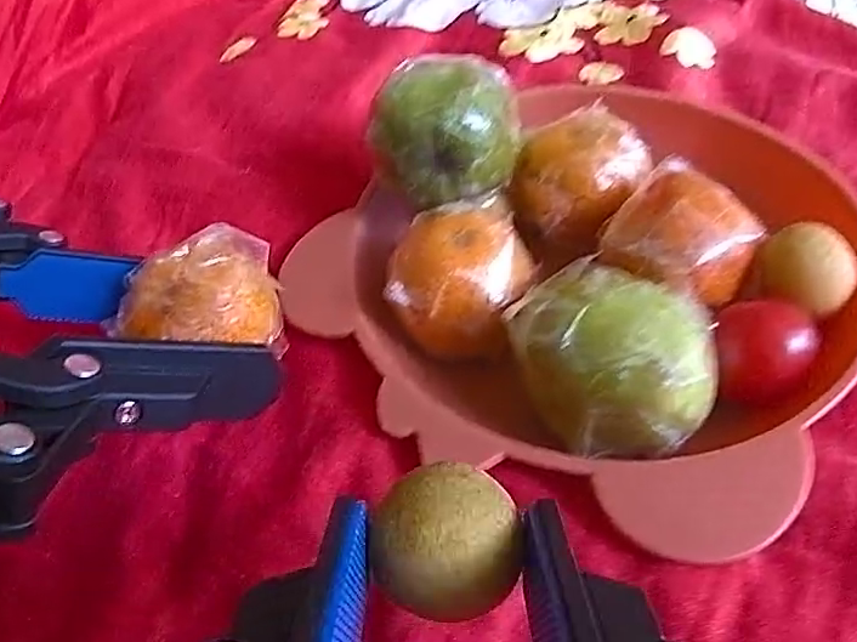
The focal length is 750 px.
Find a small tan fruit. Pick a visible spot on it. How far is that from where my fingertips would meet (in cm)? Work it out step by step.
Where the fingertips would meet: at (449, 543), depth ≈ 12.9 cm
Small tan fruit: at (442, 526), depth ≈ 11.5 cm
Forward = object depth − fingertip depth = 11.5 − 12.9 = -1.4 cm
Right of the fingertips ≈ -0.1 cm
Down from the fingertips ≈ -0.7 cm
Straight-line distance = √(forward² + right² + down²) = √((-1.4)² + (-0.1)² + (-0.7)²) = 1.6 cm
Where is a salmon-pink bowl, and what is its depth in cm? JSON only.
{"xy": [732, 488], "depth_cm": 14.7}
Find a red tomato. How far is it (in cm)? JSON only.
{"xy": [766, 340], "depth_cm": 16.4}
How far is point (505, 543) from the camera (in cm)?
11.5
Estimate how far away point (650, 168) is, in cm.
21.1
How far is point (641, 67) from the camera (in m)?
0.26
